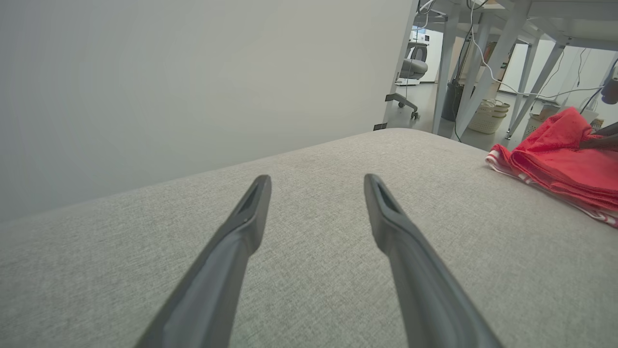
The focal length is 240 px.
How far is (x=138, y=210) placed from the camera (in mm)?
199

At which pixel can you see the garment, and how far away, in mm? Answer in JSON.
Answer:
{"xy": [555, 165], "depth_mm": 301}

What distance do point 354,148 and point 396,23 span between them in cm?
43.8

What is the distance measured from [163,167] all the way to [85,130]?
0.416ft

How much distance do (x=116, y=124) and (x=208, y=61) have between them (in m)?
0.180

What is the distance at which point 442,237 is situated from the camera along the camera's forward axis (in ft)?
0.640

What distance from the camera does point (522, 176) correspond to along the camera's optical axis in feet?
1.050

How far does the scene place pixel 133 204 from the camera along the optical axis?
20.8 cm

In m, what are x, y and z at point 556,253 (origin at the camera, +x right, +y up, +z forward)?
(0.215, -0.076, 0.192)

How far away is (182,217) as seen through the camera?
192 mm

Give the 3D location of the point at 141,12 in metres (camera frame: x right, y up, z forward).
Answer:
(-0.238, 0.219, 0.325)

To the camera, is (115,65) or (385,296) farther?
(115,65)

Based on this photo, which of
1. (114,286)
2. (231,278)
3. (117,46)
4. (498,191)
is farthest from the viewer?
(117,46)

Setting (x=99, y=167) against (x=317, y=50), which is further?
(x=317, y=50)

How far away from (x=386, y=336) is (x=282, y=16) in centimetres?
49.4

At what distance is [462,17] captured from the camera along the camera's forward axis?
1083 millimetres

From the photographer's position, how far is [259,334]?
0.382 feet

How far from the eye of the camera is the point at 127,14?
31.7 cm
